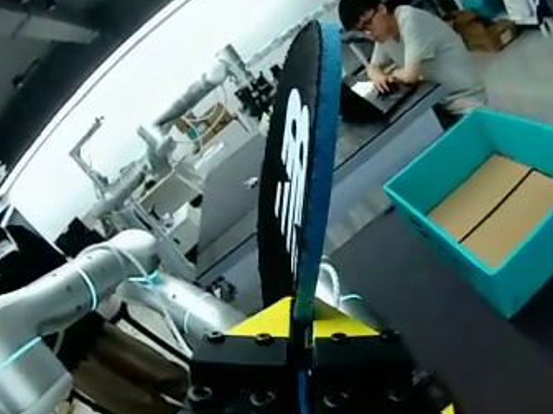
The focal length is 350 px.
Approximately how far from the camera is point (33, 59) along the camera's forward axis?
3693mm

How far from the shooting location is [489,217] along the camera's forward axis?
618mm

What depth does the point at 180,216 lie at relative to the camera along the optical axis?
9.421 ft

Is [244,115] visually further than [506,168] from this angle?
Yes

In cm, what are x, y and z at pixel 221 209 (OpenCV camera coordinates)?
(-29.5, 1.6, 183.9)

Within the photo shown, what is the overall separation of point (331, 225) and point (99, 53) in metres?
4.56

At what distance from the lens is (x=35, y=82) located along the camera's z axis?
3.96 meters

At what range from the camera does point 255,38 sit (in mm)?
4204

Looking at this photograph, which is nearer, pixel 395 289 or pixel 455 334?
pixel 455 334

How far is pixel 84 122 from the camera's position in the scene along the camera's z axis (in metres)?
4.34

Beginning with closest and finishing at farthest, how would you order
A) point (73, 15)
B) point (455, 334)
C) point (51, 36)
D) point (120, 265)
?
point (455, 334), point (120, 265), point (51, 36), point (73, 15)

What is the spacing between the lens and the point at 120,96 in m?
4.28

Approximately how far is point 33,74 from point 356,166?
5.03 meters

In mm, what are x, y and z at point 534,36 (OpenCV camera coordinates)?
(2454, -1581, 2322)

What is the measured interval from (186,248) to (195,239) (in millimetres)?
109

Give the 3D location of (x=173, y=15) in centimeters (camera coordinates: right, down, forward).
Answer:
(-143.8, -252.5, 398.8)

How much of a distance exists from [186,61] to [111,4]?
56.68 inches

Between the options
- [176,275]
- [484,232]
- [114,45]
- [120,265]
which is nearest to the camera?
[484,232]

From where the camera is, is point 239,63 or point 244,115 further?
point 244,115

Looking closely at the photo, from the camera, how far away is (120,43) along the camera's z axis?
3.98 meters

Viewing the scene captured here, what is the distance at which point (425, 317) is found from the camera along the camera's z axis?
0.58m

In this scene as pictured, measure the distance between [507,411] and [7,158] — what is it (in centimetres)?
616.5

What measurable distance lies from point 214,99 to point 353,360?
4628mm
